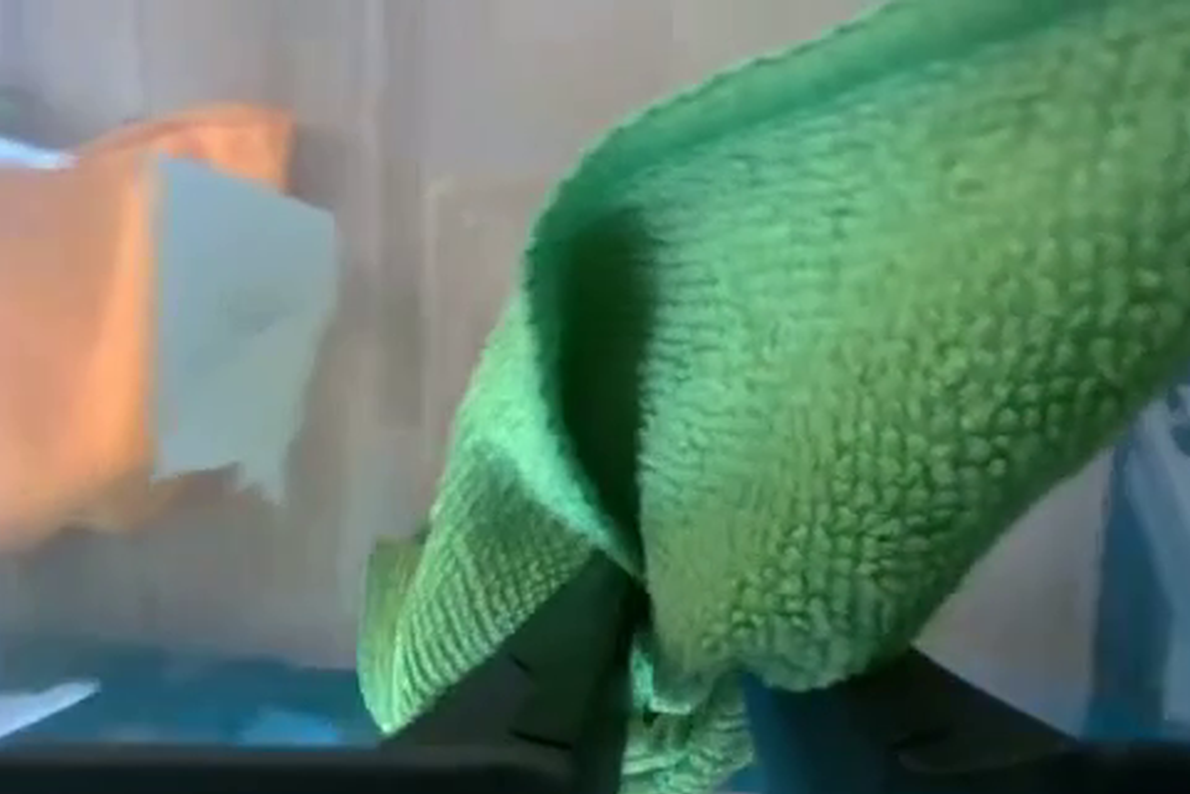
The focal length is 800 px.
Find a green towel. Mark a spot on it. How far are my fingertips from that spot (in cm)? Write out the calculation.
Where the fingertips would meet: at (693, 592), depth ≈ 11.0 cm
Green towel: at (911, 399), depth ≈ 6.7 cm
Forward = object depth - fingertip depth = 6.7 - 11.0 = -4.3 cm
Right of the fingertips ≈ 1.4 cm
Down from the fingertips ≈ -2.3 cm
Distance = √(forward² + right² + down²) = √((-4.3)² + 1.4² + (-2.3)²) = 5.1 cm
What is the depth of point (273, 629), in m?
0.273
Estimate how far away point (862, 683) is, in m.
0.069
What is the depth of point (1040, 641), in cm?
24.7
